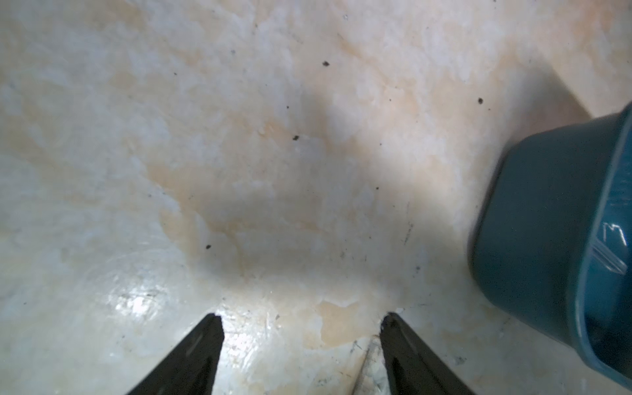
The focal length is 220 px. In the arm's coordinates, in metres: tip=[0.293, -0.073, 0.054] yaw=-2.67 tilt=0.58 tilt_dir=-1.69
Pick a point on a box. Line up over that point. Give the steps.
Box: pixel (546, 239)
Where the gripper would land: (282, 285)
Offset right in the picture ≈ 0.155 m
Offset up in the picture ≈ 0.026 m
Picture right, in the arm's axes = (cos(yaw), sin(yaw)) = (cos(-2.67), sin(-2.67)) = (-0.891, -0.454)
Picture up, in the arm's axes = (-sin(yaw), cos(yaw)) = (0.454, -0.891)
Move = offset right × picture right + offset up × picture up = 0.155 × (-0.891, -0.454) + 0.026 × (0.454, -0.891) = (-0.126, -0.094) m
Target = tip + move = (0.293, -0.073) + (-0.126, -0.094) = (0.167, -0.167) m
Distance to move = √((-0.126)² + (-0.094)²) = 0.157 m
Lined up before the move (within 0.02 m)? 0.157 ≥ 0.02, so no
